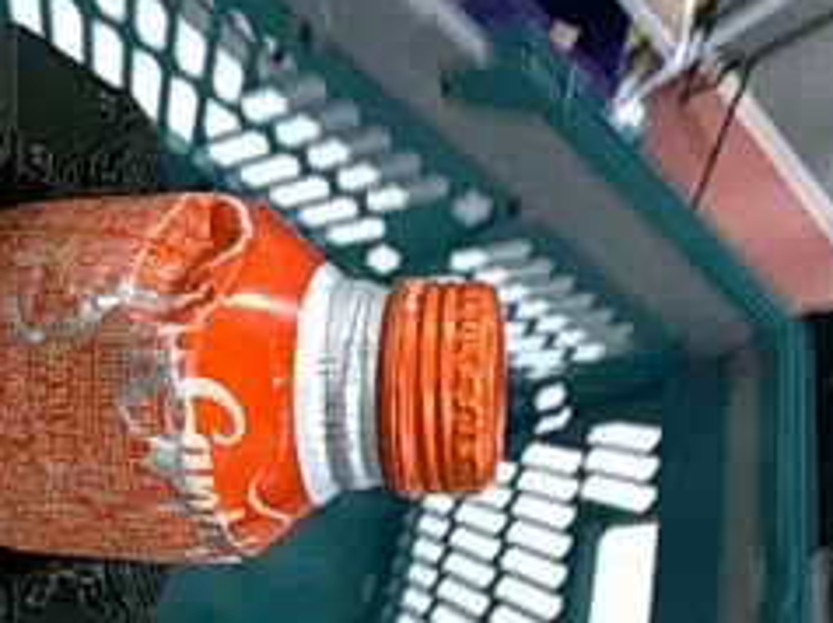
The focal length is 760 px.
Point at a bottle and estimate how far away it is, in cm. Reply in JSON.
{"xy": [120, 383], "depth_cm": 12.8}
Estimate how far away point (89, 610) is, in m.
0.151
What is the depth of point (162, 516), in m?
0.136
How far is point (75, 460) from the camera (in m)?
0.133
